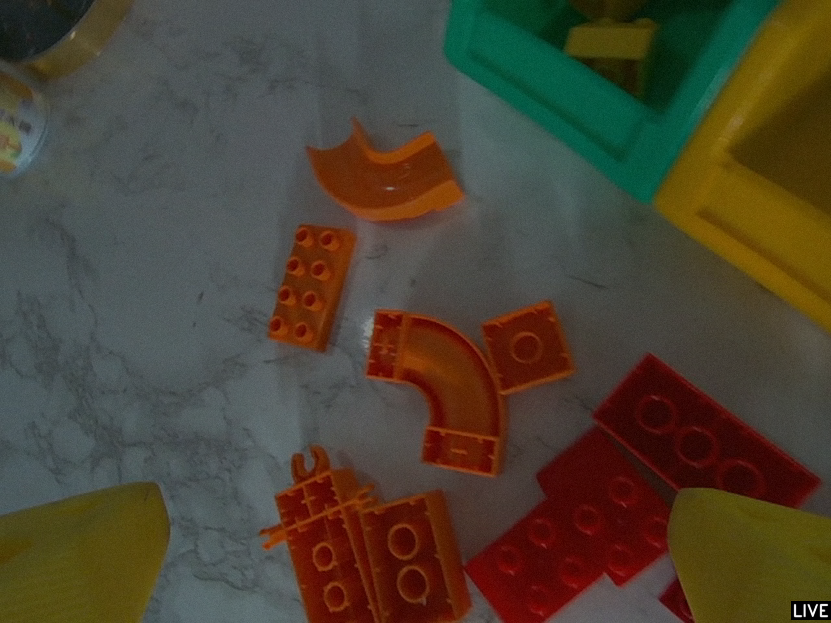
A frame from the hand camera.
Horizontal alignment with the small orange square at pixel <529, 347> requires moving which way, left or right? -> right
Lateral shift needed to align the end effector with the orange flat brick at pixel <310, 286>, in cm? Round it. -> 6 centimeters left
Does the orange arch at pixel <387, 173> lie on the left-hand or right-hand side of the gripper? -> left
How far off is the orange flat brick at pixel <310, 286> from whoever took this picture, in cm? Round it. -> 26 centimeters
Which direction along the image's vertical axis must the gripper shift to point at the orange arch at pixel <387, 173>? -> up
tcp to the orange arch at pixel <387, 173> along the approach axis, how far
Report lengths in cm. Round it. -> 19 centimeters
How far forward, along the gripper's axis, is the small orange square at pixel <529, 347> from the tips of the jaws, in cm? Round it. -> 12 centimeters
